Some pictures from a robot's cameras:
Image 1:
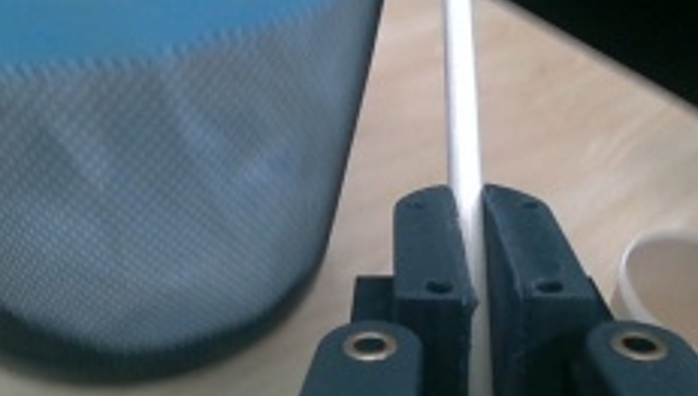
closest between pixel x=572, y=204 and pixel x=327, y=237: pixel x=327, y=237
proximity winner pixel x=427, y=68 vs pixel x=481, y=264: pixel x=481, y=264
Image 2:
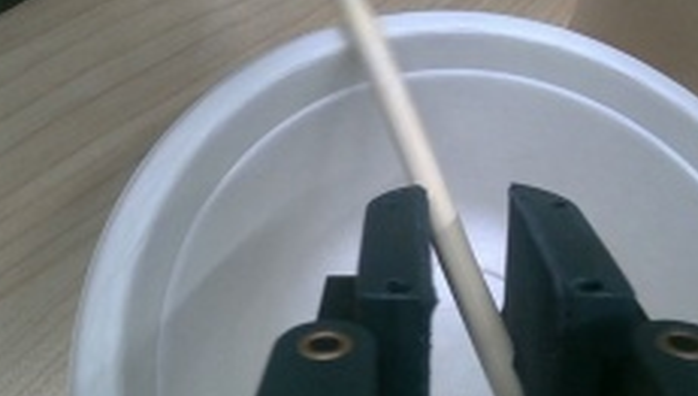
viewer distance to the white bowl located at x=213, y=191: 4.0 inches
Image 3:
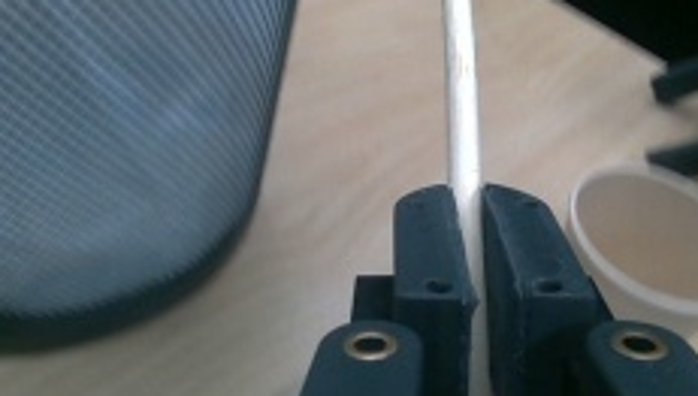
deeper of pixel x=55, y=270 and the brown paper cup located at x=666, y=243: the brown paper cup located at x=666, y=243
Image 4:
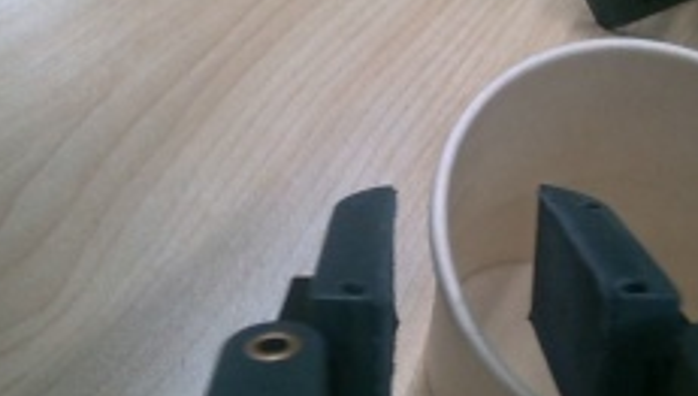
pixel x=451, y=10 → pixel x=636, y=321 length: 7.9 inches
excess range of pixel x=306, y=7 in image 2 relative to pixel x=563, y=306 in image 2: 4.6 inches
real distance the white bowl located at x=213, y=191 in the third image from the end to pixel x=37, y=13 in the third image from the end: 4.2 inches
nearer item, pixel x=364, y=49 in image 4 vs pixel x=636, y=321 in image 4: pixel x=636, y=321 in image 4
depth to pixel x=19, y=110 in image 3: 6.9 inches
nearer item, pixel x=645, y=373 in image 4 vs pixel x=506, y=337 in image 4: pixel x=645, y=373 in image 4
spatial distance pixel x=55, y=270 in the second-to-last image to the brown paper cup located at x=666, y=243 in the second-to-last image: 9.2 inches
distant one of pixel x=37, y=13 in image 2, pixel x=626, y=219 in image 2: pixel x=37, y=13 in image 2
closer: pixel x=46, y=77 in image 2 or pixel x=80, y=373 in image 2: pixel x=80, y=373 in image 2
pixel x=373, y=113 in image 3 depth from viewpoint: 15.4 inches
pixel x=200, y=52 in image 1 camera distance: 7.3 inches
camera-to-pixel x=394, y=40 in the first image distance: 21.1 inches
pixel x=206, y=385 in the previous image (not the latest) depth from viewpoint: 10.0 inches
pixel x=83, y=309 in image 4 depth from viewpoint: 6.5 inches
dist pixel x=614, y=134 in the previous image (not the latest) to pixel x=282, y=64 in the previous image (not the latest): 10.5 inches
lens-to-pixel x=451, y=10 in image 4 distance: 9.9 inches
